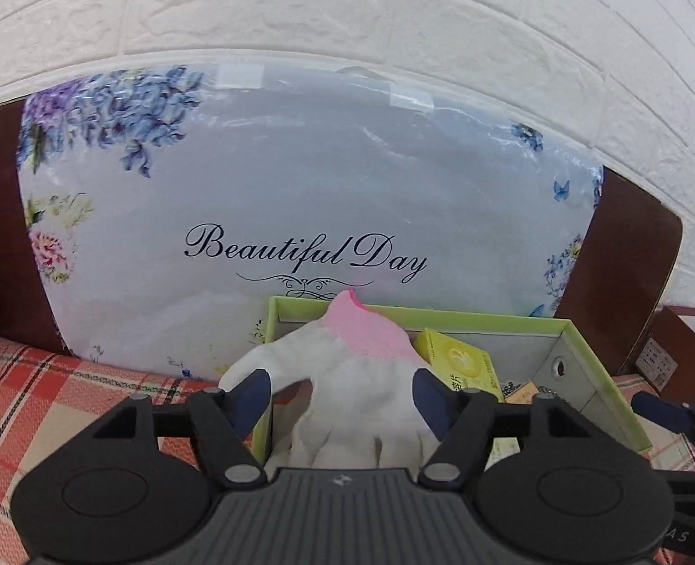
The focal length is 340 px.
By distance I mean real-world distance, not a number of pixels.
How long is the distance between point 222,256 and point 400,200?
128 millimetres

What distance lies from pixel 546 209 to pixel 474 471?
23.8 centimetres

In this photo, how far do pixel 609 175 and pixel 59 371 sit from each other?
0.544 metres

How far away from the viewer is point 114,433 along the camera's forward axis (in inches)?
2.74

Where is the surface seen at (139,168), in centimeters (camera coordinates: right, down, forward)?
(-13.8, -7.7, 18.5)

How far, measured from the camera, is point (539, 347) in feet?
0.954

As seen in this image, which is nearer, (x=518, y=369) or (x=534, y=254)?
(x=534, y=254)

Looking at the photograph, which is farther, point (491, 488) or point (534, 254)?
point (534, 254)

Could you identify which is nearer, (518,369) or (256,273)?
(256,273)

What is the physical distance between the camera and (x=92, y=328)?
24.4 centimetres

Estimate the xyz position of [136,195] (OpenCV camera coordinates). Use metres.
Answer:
(-0.143, -0.060, 0.193)

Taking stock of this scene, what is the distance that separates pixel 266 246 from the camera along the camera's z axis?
22.5 cm

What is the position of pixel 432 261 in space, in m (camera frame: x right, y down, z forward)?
(0.063, -0.016, 0.244)

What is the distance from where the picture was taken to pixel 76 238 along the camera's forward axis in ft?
0.650

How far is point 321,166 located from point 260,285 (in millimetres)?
96

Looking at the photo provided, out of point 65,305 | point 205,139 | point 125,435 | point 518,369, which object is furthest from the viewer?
point 518,369

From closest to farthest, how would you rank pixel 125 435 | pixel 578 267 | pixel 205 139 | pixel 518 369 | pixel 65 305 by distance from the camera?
pixel 125 435
pixel 205 139
pixel 65 305
pixel 578 267
pixel 518 369

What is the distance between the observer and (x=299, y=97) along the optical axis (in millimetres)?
181

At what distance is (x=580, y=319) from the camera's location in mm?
298

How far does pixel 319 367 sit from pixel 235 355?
13.5 centimetres

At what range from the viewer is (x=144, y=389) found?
0.815 feet

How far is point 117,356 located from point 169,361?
0.058 m

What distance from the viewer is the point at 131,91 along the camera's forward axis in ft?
0.526
